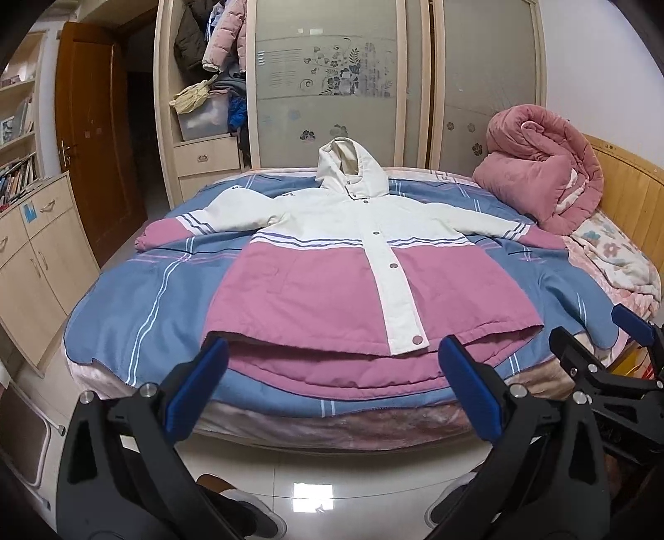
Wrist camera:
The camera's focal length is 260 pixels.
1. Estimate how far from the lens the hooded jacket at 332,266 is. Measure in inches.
roughly 18.0 in
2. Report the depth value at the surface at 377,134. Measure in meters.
roughly 1.211 m
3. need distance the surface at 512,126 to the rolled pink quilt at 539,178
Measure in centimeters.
roughly 25.5 cm
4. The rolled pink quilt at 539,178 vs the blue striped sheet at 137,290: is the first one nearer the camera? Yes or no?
no
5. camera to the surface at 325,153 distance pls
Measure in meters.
roughly 0.883 m
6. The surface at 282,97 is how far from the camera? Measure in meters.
roughly 1.082 m
